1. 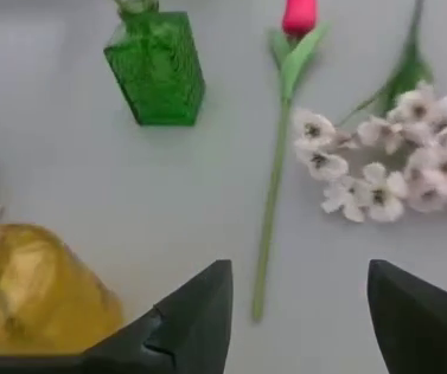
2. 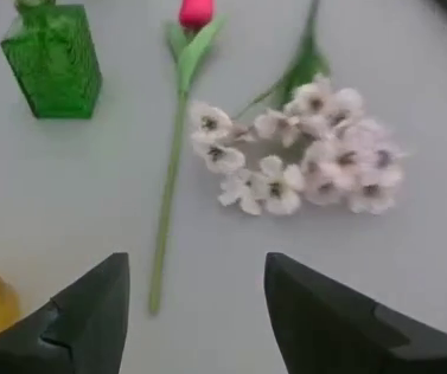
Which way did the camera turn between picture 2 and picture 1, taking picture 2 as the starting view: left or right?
Left.

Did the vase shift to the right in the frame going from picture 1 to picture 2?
No.

